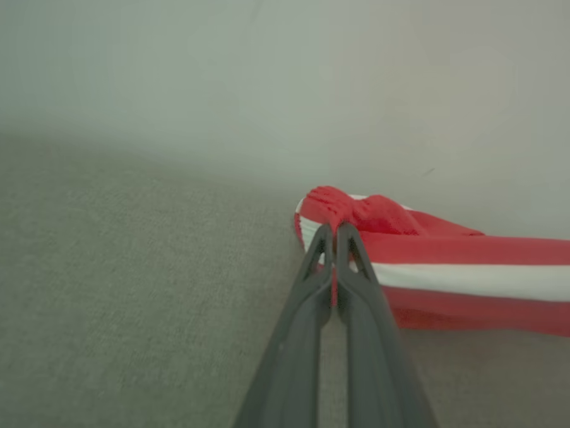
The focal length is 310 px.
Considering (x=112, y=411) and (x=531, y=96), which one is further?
(x=531, y=96)

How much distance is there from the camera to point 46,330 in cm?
16.7

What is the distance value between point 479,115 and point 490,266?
1.077 feet

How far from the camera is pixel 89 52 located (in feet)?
1.214

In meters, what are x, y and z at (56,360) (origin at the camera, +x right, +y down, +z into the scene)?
(-0.111, 0.071, 0.158)

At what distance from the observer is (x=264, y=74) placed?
36.4cm

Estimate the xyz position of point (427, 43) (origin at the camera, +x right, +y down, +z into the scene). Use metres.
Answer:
(0.158, -0.190, 0.323)

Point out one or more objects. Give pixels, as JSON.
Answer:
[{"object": "garment", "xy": [525, 282]}]

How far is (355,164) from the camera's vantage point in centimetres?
42.4

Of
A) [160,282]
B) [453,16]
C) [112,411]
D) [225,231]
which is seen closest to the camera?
[112,411]

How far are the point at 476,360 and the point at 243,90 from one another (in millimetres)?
364

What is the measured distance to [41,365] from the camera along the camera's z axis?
15.4 cm

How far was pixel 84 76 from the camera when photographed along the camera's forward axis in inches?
15.23

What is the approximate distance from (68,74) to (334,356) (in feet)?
1.404

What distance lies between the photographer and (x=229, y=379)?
6.53 inches

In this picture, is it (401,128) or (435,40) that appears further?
(401,128)

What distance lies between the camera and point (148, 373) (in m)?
0.160
